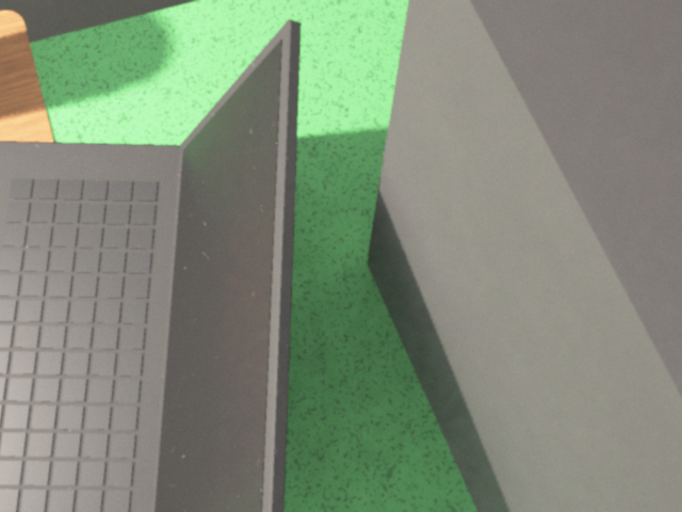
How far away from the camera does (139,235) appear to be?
0.61m

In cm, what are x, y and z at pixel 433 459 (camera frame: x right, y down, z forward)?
(6.6, 14.6, 57.6)

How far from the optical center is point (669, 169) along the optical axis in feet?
0.72

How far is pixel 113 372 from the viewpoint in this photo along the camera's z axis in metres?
0.58

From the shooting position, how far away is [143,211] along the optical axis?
61.1 centimetres

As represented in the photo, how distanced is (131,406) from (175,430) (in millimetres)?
57

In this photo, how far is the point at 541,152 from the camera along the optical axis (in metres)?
0.23

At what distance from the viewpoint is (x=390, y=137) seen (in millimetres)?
391

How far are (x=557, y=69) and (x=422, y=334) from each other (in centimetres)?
29.8

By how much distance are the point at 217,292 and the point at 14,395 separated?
0.619ft

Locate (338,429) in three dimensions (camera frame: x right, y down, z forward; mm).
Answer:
(-2, 126, 582)

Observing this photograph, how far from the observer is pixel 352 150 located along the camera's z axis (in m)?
0.64

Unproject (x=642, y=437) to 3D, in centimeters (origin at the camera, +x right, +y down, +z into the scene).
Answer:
(9.0, 5.4, 23.7)

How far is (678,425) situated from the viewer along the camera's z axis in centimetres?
21.1

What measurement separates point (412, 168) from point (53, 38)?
42.5 cm

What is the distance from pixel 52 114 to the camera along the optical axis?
0.65 meters
